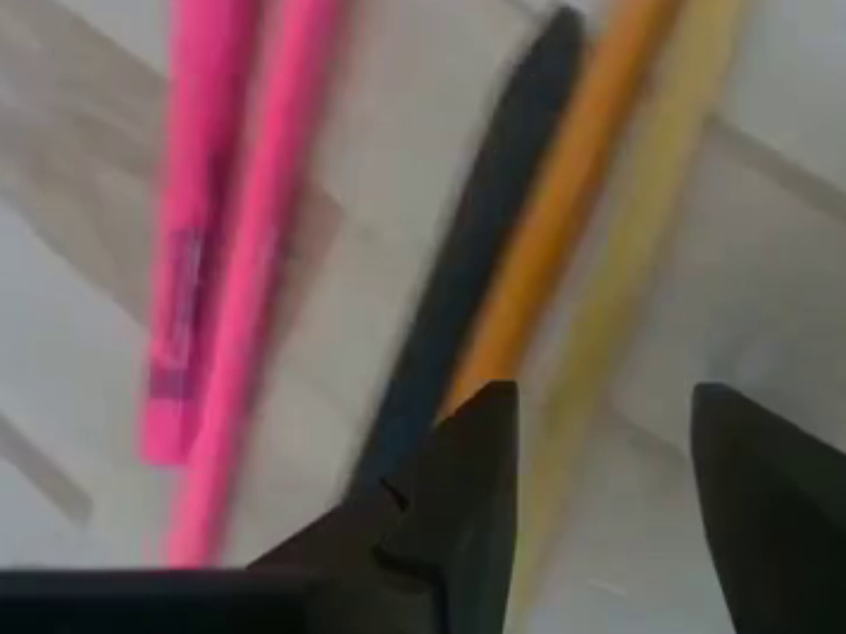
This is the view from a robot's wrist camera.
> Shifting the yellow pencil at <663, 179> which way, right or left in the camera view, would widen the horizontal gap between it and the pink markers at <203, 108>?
right
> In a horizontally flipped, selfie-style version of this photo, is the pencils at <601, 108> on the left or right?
left
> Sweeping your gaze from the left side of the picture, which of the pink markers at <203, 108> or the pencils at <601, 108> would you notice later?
the pencils
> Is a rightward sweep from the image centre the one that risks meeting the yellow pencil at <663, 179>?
yes
